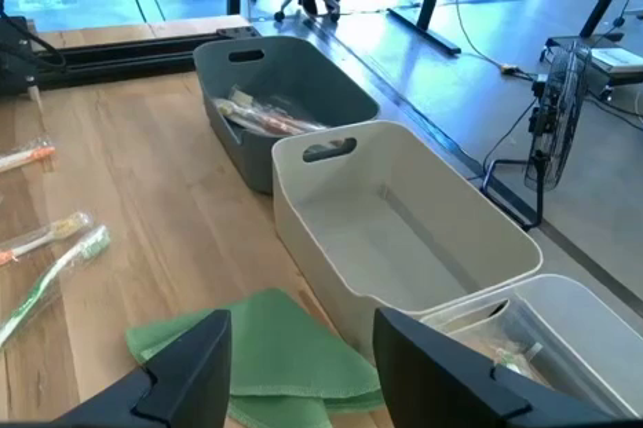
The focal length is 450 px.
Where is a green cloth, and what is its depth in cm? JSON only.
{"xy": [303, 377], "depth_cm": 29.2}
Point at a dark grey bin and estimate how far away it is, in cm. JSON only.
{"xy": [276, 66], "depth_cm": 55.0}
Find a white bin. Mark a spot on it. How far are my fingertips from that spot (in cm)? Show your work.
Where the fingertips would meet: pixel (310, 323), depth ≈ 10.9 cm
White bin: pixel (401, 242), depth ≈ 41.3 cm
Ahead = object depth - fingertip depth = 41.3 - 10.9 = 30.4 cm
Right of the fingertips ≈ 11.4 cm
Down from the fingertips ≈ -2.3 cm
Distance = sqrt(ahead^2 + right^2 + down^2) = sqrt(30.4^2 + 11.4^2 + (-2.3)^2) = 32.5 cm
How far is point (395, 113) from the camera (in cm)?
226.6
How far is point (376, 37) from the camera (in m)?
2.93
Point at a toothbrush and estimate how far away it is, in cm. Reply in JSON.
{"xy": [91, 242], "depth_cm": 37.7}
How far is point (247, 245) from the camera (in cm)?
40.4
